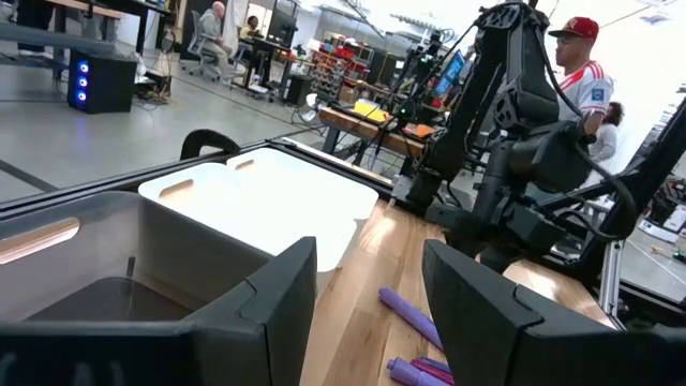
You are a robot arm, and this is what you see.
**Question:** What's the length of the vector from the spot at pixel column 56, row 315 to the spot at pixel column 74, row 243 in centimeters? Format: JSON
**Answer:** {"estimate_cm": 6}

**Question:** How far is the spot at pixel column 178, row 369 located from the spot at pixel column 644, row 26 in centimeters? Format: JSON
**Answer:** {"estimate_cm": 491}

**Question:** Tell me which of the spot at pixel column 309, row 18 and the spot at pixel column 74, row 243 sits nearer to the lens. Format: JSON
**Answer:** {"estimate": "spot at pixel column 74, row 243"}

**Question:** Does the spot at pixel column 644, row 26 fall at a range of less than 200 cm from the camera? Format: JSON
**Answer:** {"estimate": false}

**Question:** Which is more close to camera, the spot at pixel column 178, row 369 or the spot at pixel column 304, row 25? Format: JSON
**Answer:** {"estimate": "spot at pixel column 178, row 369"}

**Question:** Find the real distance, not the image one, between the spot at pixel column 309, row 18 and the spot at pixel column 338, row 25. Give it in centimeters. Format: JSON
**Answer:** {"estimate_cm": 41}

